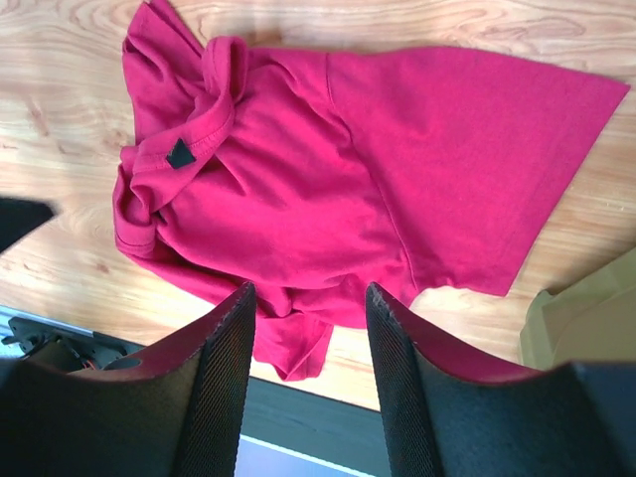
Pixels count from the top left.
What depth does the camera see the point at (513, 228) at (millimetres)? 281 mm
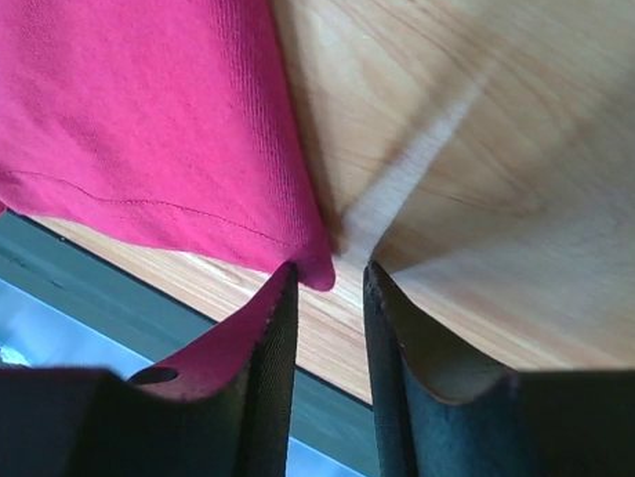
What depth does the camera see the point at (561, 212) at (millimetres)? 100 mm
